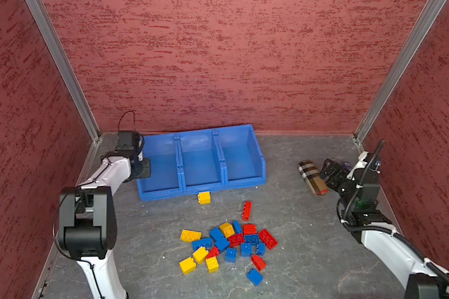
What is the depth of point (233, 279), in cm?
85.2
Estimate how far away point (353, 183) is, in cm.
67.7
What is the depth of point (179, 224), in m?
0.96
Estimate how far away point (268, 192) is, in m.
1.06
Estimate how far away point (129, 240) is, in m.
0.93
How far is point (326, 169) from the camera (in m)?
0.80
